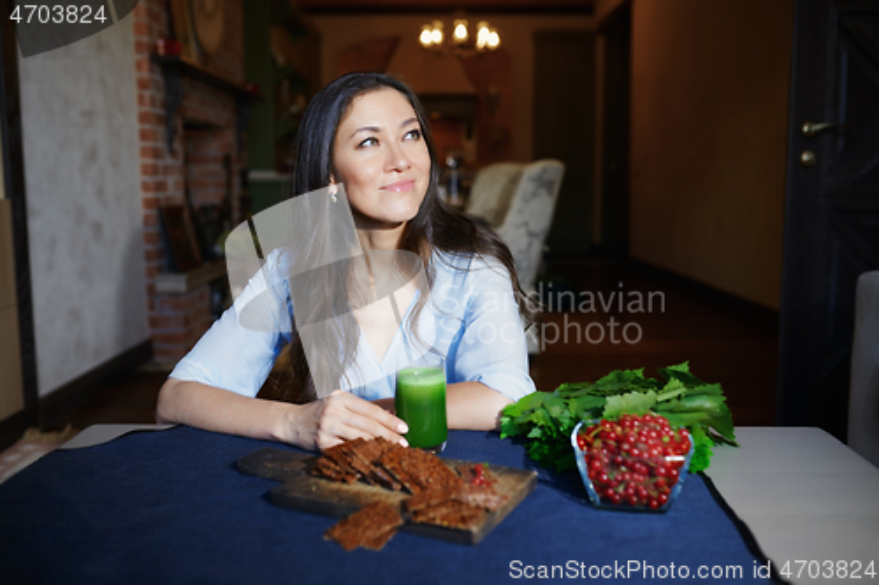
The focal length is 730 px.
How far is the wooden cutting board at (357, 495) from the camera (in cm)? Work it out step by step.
Endpoints: (235, 463), (533, 488)
Real size ≈ 32.8 cm
Size in pixels = √((533 - 235)² + (488 - 463)²) = 299 px
Depth = focal length · real size / size in pixels = 730 · 32.8 / 299 = 80.1 cm
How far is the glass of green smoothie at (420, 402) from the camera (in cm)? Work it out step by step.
Endpoints: (434, 350), (437, 453)
Real size ≈ 13.8 cm
Size in pixels = √((437 - 434)² + (453 - 350)²) = 103 px
Depth = focal length · real size / size in pixels = 730 · 13.8 / 103 = 97.8 cm
